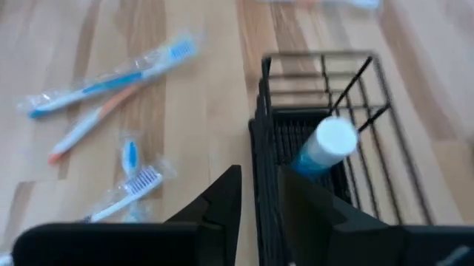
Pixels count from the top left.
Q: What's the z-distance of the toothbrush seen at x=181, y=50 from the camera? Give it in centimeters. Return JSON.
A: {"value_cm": 25.4}
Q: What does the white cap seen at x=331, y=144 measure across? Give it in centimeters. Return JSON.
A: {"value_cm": 2.9}
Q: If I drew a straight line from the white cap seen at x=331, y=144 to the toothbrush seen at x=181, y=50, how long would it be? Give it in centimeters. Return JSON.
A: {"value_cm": 19.1}
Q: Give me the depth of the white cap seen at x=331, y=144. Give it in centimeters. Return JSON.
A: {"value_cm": 12.8}
